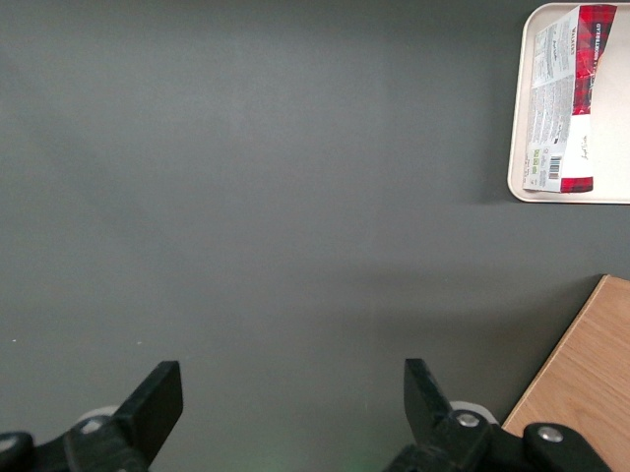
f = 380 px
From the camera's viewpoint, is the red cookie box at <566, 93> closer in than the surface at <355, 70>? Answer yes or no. yes
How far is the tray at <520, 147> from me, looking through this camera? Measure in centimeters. Roughly 55.1 centimeters from the viewpoint.
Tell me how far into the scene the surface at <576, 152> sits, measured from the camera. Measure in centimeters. Estimated at 45.2 centimeters.
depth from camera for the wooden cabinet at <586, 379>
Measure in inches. Somewhere near 20.4 inches.
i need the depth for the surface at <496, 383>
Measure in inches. Maybe 24.4 inches.
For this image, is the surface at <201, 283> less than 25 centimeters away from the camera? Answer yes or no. no
